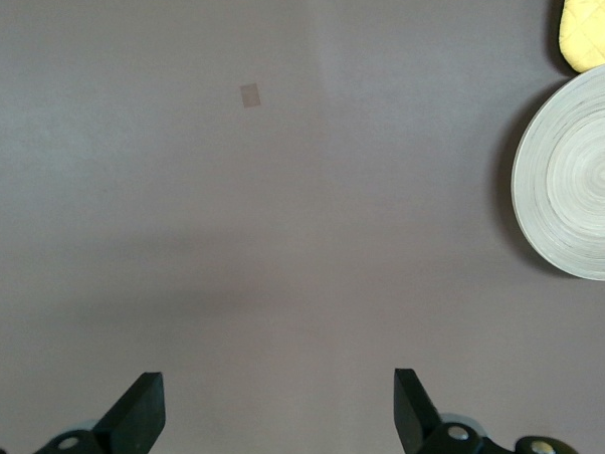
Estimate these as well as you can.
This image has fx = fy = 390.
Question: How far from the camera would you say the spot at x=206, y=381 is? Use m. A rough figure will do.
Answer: Maybe 0.61 m.

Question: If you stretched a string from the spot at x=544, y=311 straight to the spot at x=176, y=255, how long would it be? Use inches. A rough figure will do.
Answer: I'd say 22 in.

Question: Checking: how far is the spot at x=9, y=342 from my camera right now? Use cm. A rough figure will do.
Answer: Around 60 cm.

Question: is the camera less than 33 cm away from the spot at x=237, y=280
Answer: No.

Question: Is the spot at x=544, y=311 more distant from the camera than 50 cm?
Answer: Yes.

